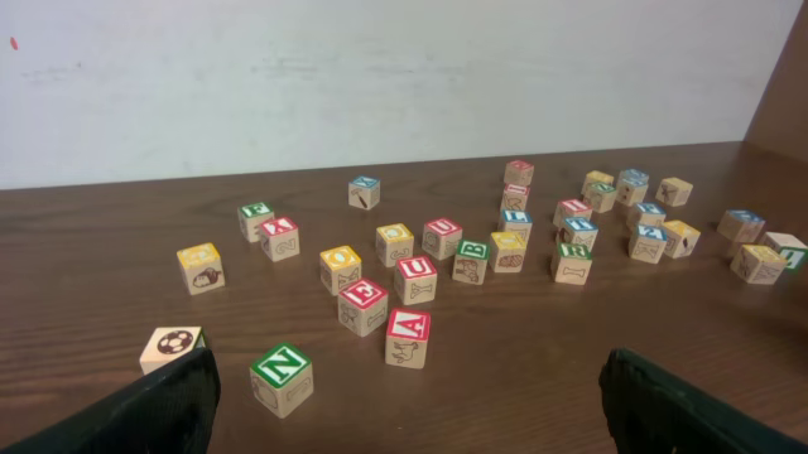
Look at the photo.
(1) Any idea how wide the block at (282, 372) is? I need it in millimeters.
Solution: 42mm
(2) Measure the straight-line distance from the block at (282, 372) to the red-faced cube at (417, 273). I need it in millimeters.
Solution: 143mm
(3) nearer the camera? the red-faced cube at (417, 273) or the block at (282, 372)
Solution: The block
